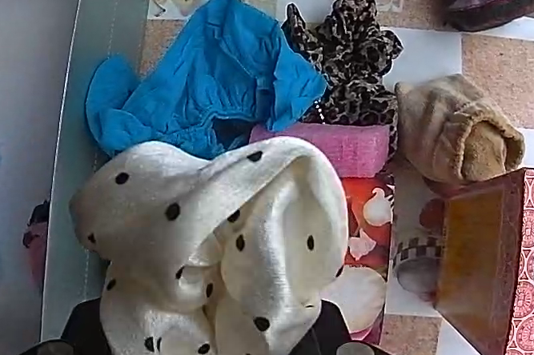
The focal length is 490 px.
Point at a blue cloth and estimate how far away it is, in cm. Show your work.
Location: (202, 73)
Edges: (100, 149), (287, 41)
Apparent size = √((287 − 100)² + (149 − 41)²) = 216 px
True size ≈ 11.7 cm
Depth = focal length × true size / apparent size = 490 × 11.7 / 216 = 26.5 cm
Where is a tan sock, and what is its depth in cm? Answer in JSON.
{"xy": [456, 131], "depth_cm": 24.3}
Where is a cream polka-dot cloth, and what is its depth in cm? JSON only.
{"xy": [218, 227], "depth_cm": 9.2}
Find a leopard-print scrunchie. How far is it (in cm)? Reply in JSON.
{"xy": [351, 60], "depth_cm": 30.3}
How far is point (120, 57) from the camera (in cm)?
30.9
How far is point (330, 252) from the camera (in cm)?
9.3
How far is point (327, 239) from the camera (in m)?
0.093
